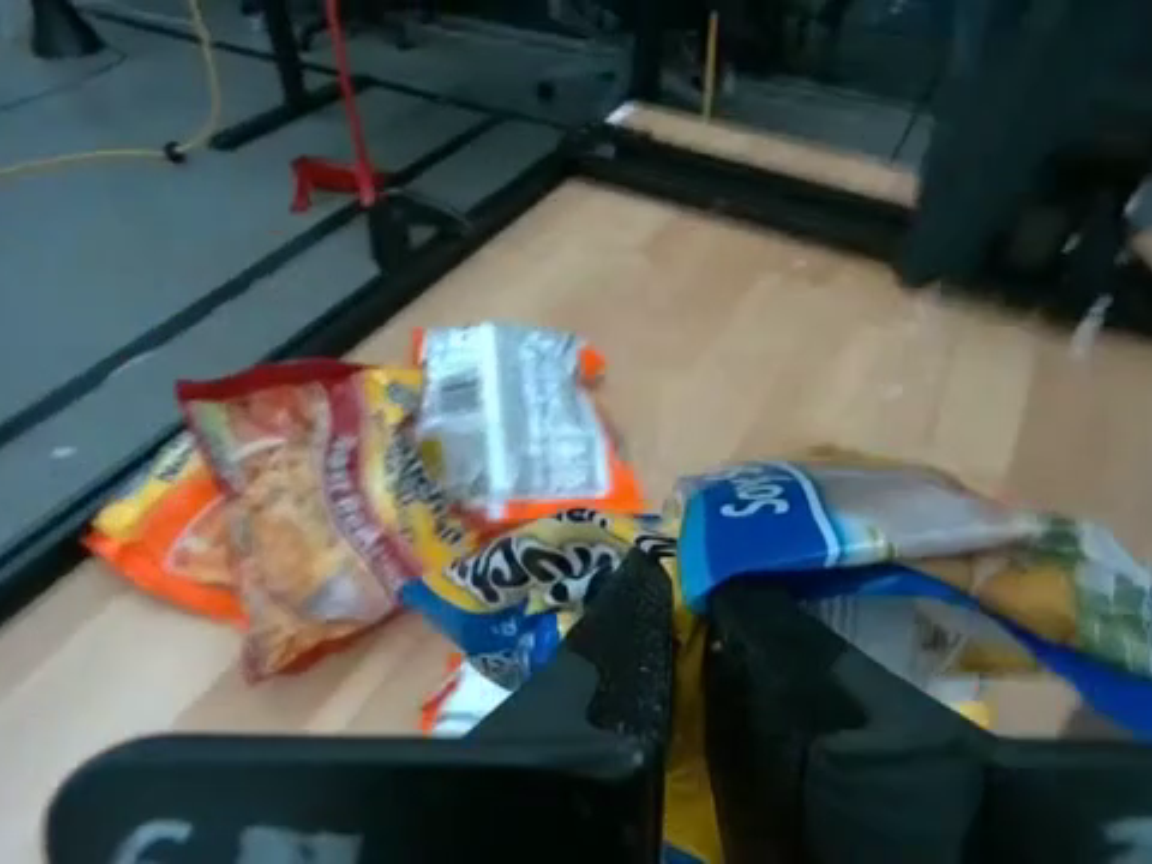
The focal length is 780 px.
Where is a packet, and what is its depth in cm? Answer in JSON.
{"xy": [346, 524], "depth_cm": 32.3}
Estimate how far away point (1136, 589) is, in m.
0.103
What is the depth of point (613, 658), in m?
0.071
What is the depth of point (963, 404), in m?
0.474
